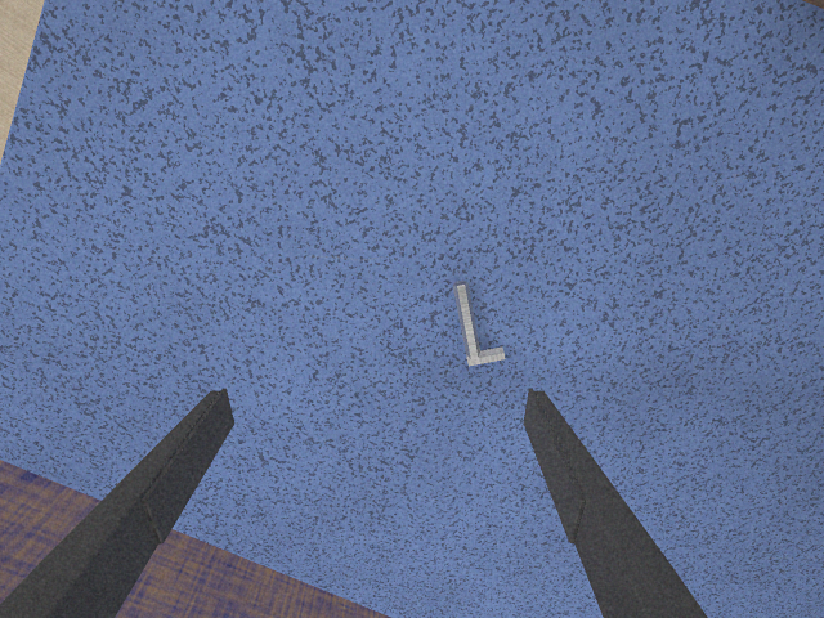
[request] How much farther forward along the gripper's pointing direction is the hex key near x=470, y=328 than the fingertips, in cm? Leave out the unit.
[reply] 4.2
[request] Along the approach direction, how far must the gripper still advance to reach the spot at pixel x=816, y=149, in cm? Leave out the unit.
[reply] 4.6
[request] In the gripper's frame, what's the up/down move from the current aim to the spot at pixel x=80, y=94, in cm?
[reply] 9.1 up
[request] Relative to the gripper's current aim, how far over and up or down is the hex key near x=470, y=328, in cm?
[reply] 3.5 right, 0.6 up
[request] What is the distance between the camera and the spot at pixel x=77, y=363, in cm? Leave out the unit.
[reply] 17.4
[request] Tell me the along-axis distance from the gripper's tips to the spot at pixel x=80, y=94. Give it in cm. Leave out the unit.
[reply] 4.6
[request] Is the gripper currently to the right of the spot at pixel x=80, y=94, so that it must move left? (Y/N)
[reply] Y.
